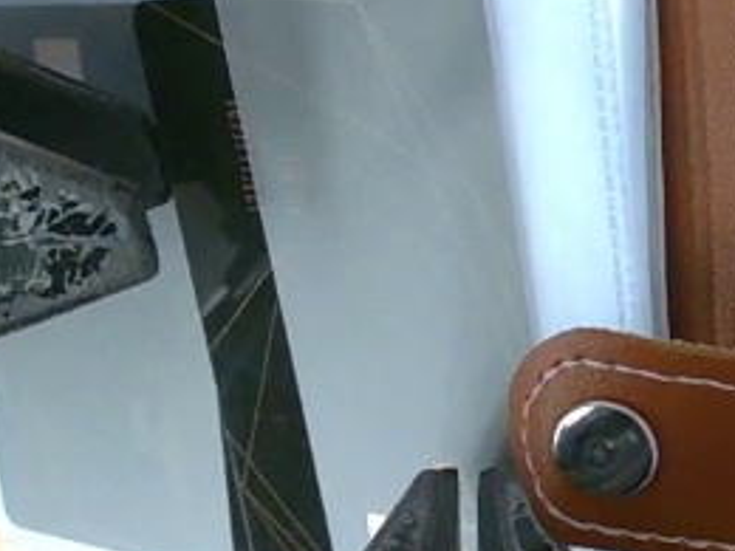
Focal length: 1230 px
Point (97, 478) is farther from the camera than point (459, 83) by 6.9 cm.
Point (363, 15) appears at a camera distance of 13.7 cm.
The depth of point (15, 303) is 14.6 cm.
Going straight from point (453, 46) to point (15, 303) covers 5.9 cm.
